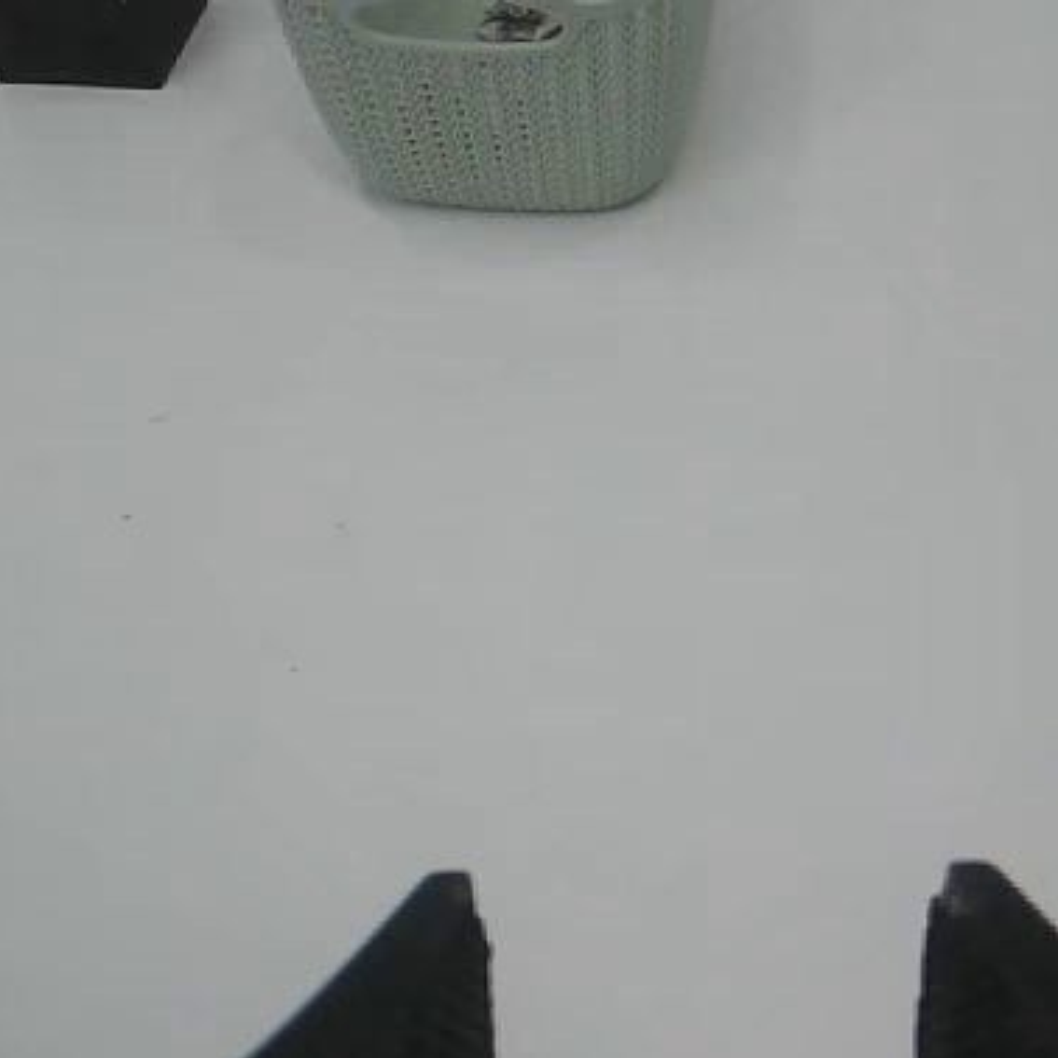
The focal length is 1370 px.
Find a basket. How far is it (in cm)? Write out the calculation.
Position in the image: (499, 127)
Edge pixels: (317, 106), (689, 106)
Span in the image = 689 − 317 = 372 px
Physical span ≈ 13.3 cm
Distance = focal length × physical span ÷ span in the image = 1370 × 13.3 ÷ 372 = 49.0 cm
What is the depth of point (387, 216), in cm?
52.4
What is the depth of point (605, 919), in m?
0.354
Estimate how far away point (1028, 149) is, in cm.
54.7
